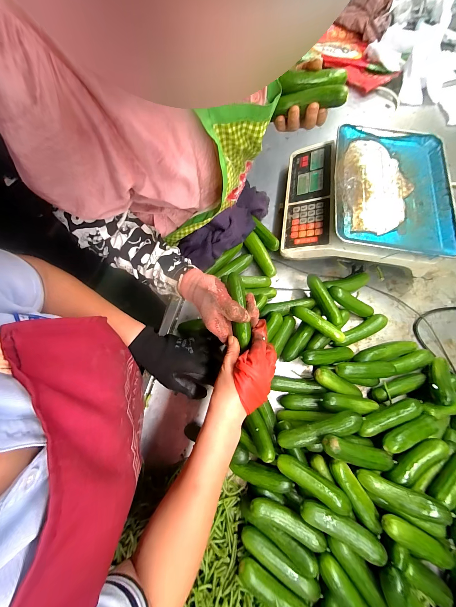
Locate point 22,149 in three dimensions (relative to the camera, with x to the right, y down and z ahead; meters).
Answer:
(-0.186, -0.140, 0.205)

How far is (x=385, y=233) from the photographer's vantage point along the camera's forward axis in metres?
0.447

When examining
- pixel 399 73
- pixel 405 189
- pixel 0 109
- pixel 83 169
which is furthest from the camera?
pixel 399 73

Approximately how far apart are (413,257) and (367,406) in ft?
0.980

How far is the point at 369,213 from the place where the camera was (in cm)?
46.6

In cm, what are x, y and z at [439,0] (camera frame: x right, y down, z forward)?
(68.5, -98.4, 73.7)

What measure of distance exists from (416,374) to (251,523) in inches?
15.60

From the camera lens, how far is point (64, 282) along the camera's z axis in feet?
1.107

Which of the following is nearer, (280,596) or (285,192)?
(280,596)

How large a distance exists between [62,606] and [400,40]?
1.297 m

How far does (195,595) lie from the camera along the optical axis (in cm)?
31.6

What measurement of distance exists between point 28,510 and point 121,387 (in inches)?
4.62

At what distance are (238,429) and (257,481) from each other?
0.469ft

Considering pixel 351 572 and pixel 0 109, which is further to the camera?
pixel 351 572

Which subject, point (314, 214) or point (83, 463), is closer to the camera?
point (83, 463)

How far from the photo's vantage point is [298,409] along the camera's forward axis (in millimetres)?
416

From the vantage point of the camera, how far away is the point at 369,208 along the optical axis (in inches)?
18.53

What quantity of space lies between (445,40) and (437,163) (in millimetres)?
657

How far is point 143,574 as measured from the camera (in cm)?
24.1

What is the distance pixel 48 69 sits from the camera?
0.572 feet

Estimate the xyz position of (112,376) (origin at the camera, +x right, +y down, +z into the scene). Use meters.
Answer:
(-0.129, 0.082, 0.254)

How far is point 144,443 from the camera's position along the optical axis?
419 mm

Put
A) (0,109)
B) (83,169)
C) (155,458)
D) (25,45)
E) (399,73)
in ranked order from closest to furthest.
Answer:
1. (25,45)
2. (0,109)
3. (83,169)
4. (155,458)
5. (399,73)
